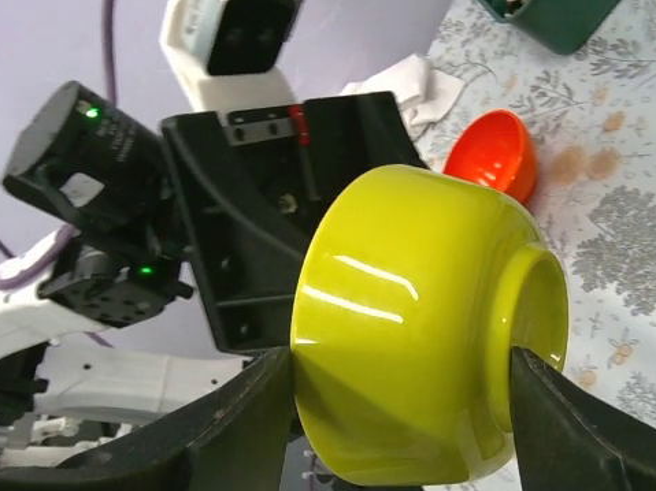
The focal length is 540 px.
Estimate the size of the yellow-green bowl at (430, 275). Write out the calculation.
True size ≈ 9.4 cm
Edges: (429, 173), (429, 483)
Size in pixels = 483 - 173 = 310 px
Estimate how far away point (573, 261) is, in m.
0.46
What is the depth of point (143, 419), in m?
0.55
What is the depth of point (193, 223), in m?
0.21
